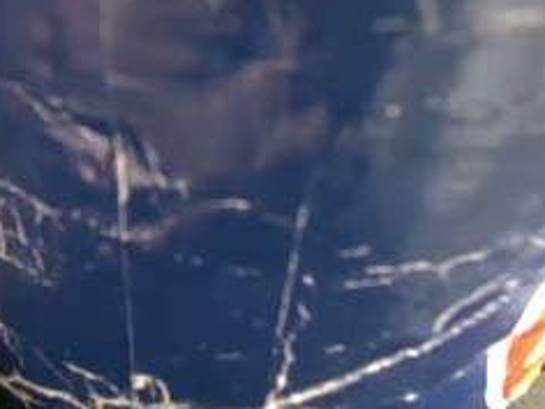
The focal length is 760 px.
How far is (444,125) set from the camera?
0.046m

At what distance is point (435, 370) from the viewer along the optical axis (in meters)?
0.065

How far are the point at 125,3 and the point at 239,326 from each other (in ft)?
0.091

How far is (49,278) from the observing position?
0.059 meters

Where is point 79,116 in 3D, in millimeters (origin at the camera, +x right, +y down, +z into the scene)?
(-13, -6, 48)

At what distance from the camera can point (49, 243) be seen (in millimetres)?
57

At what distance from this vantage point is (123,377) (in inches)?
2.55

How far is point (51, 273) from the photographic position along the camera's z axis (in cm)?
5.9

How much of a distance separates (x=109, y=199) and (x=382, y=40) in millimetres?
22

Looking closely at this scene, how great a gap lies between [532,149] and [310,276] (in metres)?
0.017

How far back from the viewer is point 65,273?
2.30 inches

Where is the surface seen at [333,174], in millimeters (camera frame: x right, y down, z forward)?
(4, -2, 49)

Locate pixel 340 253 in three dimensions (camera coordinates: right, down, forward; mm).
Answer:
(4, 3, 54)

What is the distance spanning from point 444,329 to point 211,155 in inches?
0.96

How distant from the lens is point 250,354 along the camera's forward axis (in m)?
0.062

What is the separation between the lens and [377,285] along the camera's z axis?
0.056 metres
